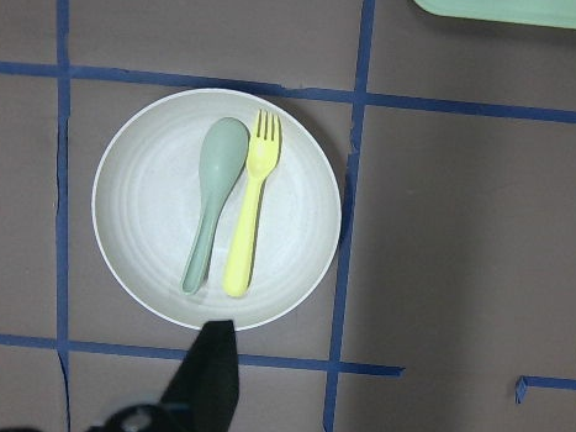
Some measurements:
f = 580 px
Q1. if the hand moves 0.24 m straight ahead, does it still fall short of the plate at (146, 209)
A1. Yes.

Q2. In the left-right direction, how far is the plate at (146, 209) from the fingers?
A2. 0.205 m to the left.

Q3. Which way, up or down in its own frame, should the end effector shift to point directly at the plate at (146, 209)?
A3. Down.

